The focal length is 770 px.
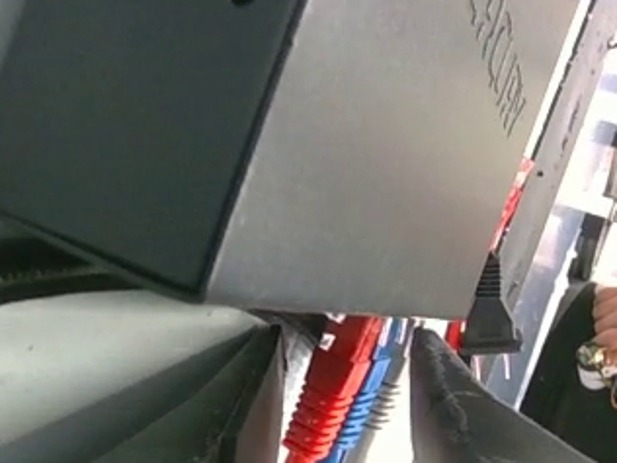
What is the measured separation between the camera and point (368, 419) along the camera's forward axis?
18.7 cm

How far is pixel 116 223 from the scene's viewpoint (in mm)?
68

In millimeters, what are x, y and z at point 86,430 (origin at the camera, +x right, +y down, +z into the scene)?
(-30, 27, 104)

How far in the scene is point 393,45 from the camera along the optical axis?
91mm

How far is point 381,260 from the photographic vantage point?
0.392ft

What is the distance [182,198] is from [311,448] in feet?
0.33

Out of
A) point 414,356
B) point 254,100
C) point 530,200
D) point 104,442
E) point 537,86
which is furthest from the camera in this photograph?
point 530,200

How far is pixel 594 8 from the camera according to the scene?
0.42 metres

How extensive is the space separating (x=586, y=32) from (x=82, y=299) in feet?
1.29

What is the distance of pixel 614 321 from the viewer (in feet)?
3.05

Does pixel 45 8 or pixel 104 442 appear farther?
pixel 104 442

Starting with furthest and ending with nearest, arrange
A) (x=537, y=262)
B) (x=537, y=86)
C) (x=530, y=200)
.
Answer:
(x=537, y=262)
(x=530, y=200)
(x=537, y=86)

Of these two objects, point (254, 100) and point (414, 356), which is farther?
point (414, 356)

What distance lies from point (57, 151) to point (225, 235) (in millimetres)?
17

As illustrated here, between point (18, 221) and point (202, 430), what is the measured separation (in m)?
0.04

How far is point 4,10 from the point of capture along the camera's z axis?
72mm

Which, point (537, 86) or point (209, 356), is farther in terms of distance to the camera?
point (537, 86)

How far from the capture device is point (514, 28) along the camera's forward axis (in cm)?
14.6

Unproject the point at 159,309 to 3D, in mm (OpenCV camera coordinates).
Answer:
(-22, 12, 113)

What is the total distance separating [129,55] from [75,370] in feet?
0.15

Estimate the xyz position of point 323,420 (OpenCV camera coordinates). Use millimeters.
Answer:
(3, 39, 156)

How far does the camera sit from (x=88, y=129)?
7.0cm

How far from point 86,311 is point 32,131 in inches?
1.28
